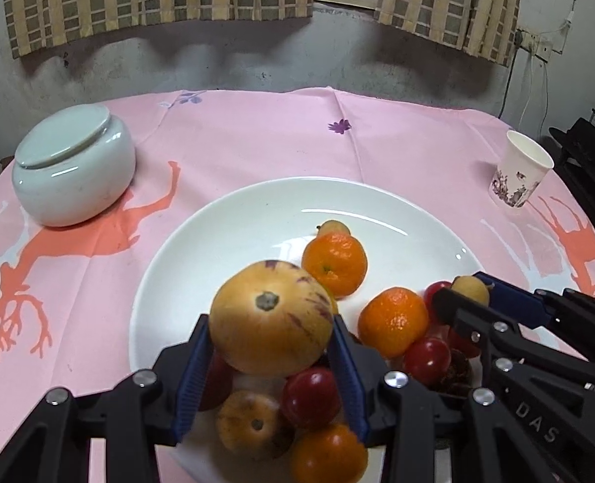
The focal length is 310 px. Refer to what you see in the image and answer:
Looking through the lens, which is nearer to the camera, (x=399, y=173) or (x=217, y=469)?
(x=217, y=469)

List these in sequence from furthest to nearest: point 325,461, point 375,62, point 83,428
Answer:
point 375,62 > point 325,461 > point 83,428

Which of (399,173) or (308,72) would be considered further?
(308,72)

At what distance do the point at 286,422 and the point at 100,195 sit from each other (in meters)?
0.242

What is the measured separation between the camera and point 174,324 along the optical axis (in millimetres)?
183

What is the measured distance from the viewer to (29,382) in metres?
0.136

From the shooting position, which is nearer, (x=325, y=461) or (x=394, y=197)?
(x=325, y=461)

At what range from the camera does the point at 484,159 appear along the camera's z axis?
1.255 ft

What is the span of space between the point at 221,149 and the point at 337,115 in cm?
17.1

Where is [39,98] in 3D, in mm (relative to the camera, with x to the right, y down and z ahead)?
(-878, -507, 686)

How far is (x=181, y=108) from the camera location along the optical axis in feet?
1.252

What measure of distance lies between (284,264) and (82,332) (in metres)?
0.170

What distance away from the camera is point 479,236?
0.924ft

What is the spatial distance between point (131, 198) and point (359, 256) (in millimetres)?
222

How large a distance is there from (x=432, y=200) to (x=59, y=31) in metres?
0.950

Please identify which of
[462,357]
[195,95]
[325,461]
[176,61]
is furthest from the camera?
[176,61]

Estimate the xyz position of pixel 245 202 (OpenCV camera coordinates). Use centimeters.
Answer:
(-4.2, -3.2, 24.2)

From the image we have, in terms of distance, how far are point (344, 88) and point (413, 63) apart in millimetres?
248

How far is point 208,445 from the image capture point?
0.433 feet

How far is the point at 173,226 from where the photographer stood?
0.814 ft

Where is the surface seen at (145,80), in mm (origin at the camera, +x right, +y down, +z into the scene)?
(-454, -497, 755)

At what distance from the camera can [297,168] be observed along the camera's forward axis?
1.016 feet

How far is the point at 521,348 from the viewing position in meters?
0.090
